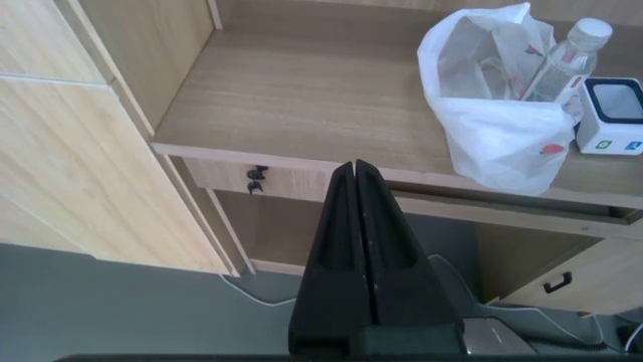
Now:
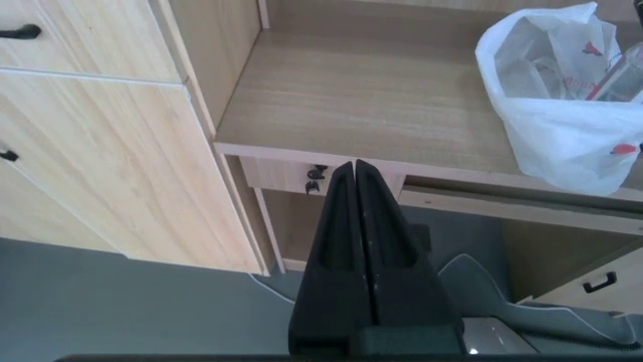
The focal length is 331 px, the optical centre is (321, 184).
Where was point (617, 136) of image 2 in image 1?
[538, 136]
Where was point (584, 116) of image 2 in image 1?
[506, 115]
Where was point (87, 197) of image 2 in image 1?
[42, 197]
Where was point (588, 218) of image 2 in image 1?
[531, 218]
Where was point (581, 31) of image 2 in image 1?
[520, 31]
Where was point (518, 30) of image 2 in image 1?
[462, 30]
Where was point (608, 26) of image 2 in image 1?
[544, 26]
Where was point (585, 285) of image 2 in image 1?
[545, 285]
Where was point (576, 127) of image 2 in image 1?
[500, 126]
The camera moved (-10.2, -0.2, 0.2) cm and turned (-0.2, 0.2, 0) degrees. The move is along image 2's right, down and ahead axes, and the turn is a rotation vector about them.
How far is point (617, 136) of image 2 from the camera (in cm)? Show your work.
Match in image 1: (538, 136)
Lens distortion: small
Without the rotation = (538, 136) rotated by (0.2, -0.2, 0) degrees = (536, 135)
Disparity in x = 536 − 617 = -81 px
Pixels from centre = 536 − 321 = 215 px
Depth = (focal length × move right − pixels from centre × move ahead) / disparity = (331 × (-10.2) − 215 × 0.2) / (-81) = (-3376.2 − 43) / (-81) = -3419.2 / (-81) = 42.2 cm
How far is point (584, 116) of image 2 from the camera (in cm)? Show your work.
Match in image 1: (506, 115)
Lens distortion: small
Without the rotation = (506, 115) rotated by (0.2, -0.2, 0) degrees = (505, 114)
Disparity in x = 505 − 584 = -79 px
Pixels from centre = 505 − 321 = 184 px
Depth = (focal length × move right − pixels from centre × move ahead) / disparity = (331 × (-10.2) − 184 × 0.2) / (-79) = (-3376.2 − 36.8) / (-79) = -3413 / (-79) = 43.2 cm
